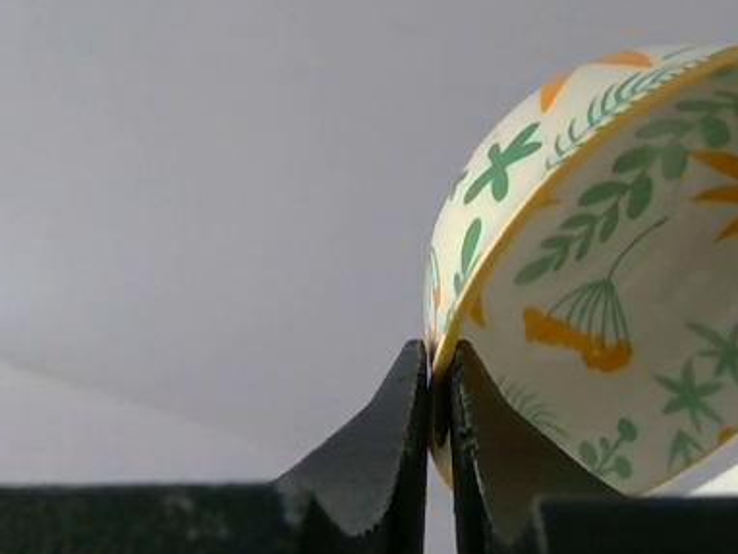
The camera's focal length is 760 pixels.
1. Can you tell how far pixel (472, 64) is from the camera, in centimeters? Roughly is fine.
37 centimeters.
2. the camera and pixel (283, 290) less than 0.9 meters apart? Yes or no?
Yes.
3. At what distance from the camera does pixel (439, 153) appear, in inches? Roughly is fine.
17 inches.
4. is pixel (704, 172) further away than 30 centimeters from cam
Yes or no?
No.
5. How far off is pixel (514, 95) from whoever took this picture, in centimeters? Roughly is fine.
38 centimeters.
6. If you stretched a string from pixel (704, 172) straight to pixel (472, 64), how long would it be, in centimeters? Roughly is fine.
22 centimeters.
